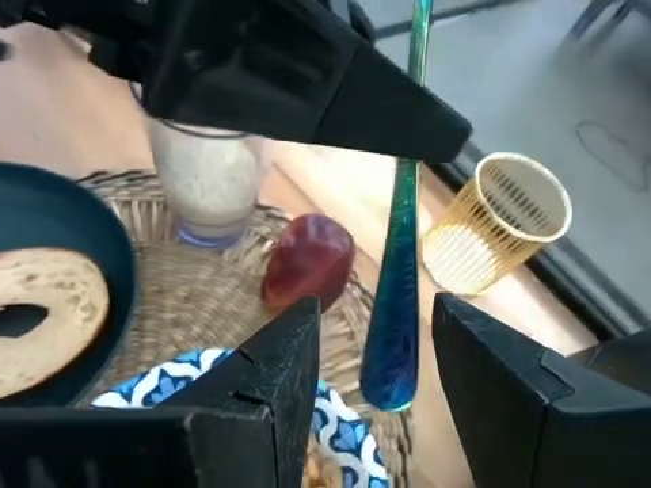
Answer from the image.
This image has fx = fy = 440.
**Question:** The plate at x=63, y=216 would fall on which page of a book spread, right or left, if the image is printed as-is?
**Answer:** Left

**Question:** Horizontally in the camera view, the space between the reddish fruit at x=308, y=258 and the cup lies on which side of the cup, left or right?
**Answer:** Left

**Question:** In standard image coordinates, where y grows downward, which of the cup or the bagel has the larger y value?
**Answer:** The bagel

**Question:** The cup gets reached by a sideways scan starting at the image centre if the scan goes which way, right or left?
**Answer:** Right

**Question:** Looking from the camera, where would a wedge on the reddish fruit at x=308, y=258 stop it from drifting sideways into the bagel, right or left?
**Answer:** Left

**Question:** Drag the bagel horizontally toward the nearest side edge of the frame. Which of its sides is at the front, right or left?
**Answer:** Left

